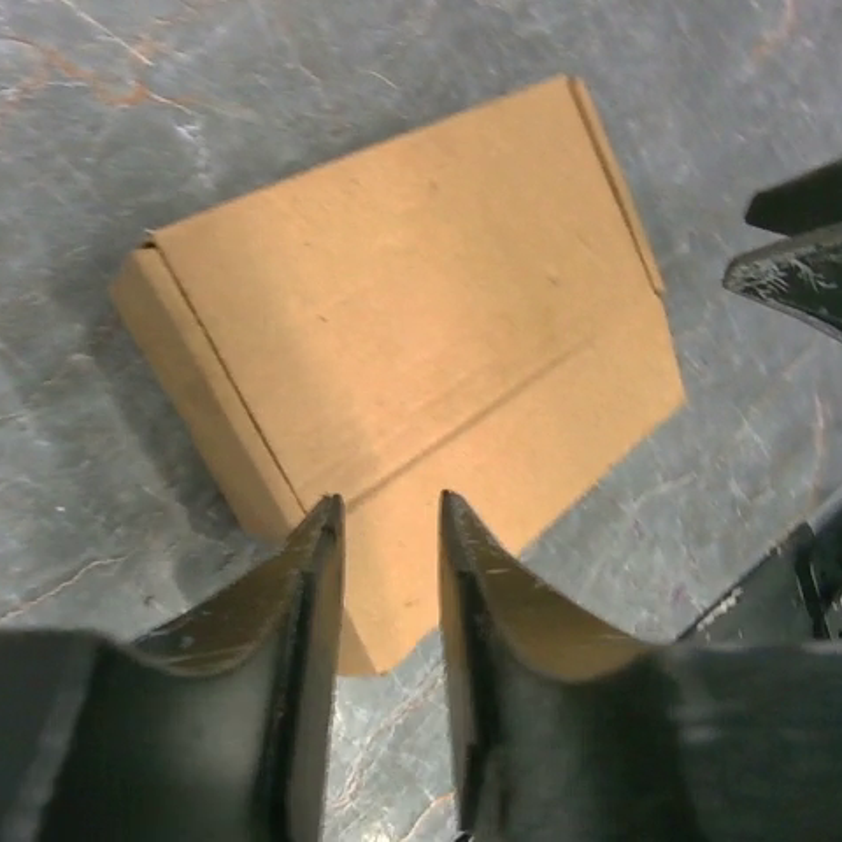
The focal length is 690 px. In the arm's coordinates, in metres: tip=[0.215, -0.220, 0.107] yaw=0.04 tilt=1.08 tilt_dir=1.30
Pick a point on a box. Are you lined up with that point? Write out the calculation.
Box: at (420, 316)
Where the gripper would land, going straight down: (257, 513)
Gap right in the image ≈ 0.036 m
Gap up in the image ≈ 0.061 m
Image right, in the arm's axes = (cos(yaw), sin(yaw)) = (cos(0.04), sin(0.04)) = (0.999, 0.040)
Image up, in the arm's axes = (-sin(yaw), cos(yaw)) = (-0.040, 0.999)
Move = gap right × image right + gap up × image up = 0.036 × (0.999, 0.040) + 0.061 × (-0.040, 0.999) = (0.034, 0.062) m
New position = tip + move = (0.215, -0.220) + (0.034, 0.062) = (0.249, -0.158) m
Distance to move = √(0.034² + 0.062²) = 0.071 m
Lined up (within 0.02 m)? 0.071 ≥ 0.02, so no
